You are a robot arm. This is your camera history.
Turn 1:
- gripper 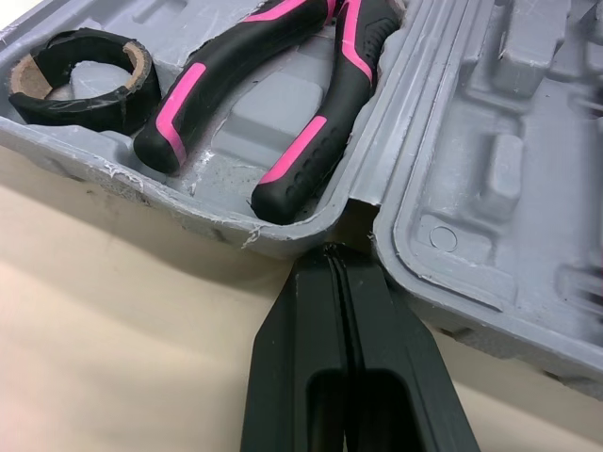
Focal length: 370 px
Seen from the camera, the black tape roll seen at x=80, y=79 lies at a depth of 11.6 centimetres.
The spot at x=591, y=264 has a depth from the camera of 9.3 centimetres.
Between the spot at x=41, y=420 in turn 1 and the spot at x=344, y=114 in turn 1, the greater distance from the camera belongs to the spot at x=344, y=114 in turn 1.
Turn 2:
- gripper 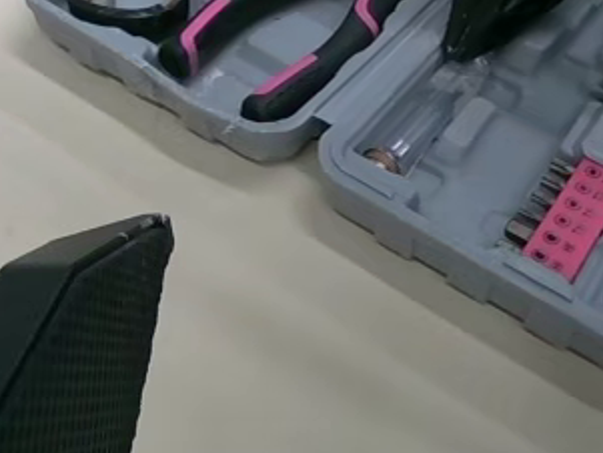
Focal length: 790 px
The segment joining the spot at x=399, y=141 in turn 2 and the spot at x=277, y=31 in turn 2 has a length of 6.8 centimetres.
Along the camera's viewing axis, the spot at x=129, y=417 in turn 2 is 9.2 centimetres out.
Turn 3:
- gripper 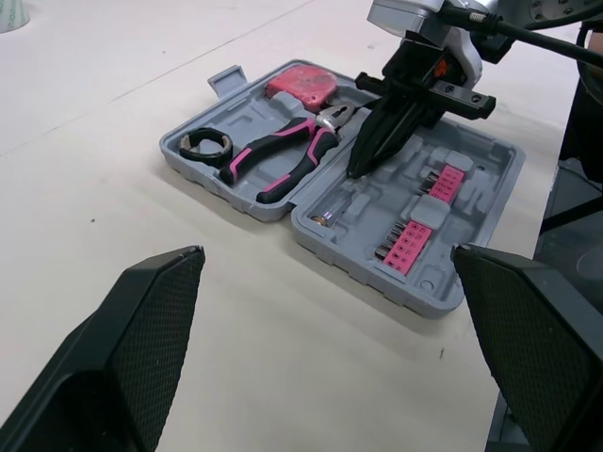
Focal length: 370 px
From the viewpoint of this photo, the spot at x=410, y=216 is 25.9 centimetres away.
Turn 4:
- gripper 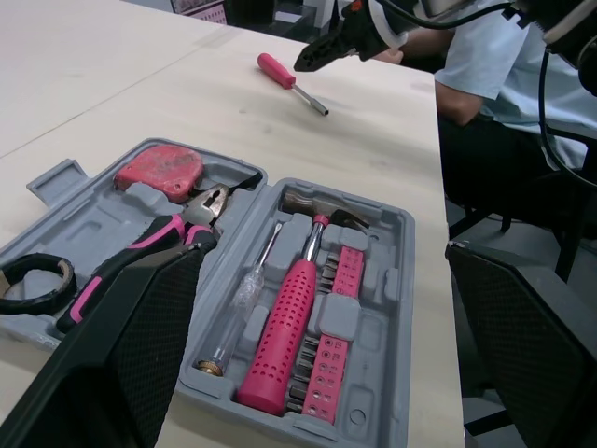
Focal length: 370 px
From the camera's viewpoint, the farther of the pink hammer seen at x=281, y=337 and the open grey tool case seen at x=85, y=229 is the open grey tool case.
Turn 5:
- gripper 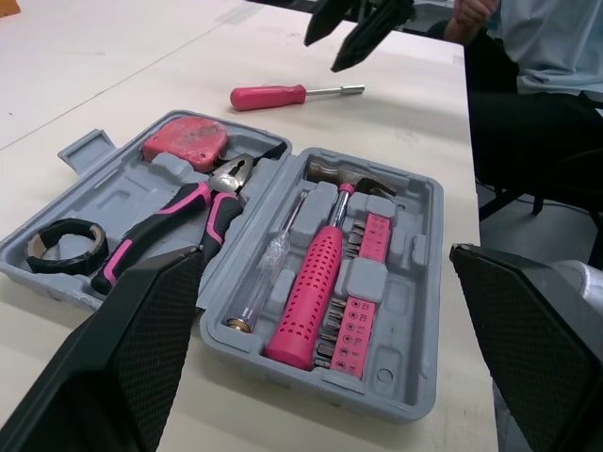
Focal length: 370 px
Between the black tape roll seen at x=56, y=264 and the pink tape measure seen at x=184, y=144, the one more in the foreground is the black tape roll.
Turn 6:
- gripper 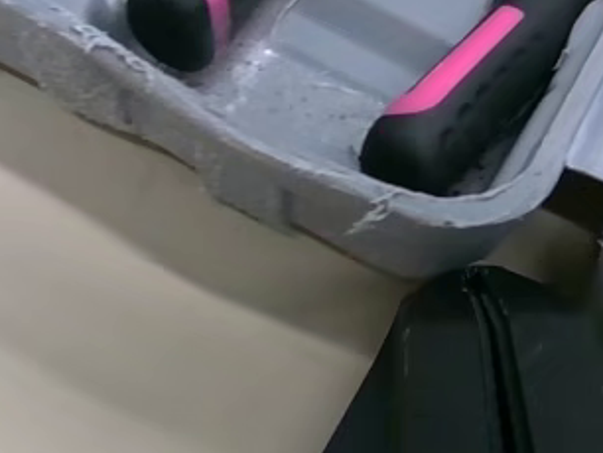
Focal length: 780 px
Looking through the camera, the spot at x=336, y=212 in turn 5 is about 26.8 centimetres away.
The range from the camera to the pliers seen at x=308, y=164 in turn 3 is 29.1 centimetres.
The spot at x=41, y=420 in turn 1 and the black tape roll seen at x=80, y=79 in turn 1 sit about 9.8 centimetres from each other.
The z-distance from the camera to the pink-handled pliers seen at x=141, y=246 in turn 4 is 23.5 centimetres.
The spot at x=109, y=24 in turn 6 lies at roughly 10.4 centimetres from the camera.
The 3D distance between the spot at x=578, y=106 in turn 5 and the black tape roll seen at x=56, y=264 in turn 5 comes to 104.2 centimetres.
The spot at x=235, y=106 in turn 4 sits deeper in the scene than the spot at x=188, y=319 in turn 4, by 36.3 centimetres.
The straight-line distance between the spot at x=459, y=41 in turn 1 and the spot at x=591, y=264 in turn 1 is 8.2 centimetres.
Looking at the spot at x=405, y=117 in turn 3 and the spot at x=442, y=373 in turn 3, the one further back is the spot at x=405, y=117 in turn 3.
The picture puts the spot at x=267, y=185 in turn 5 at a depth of 27.8 centimetres.
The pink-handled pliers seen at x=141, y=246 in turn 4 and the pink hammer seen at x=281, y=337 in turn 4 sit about 10.8 centimetres from each other.
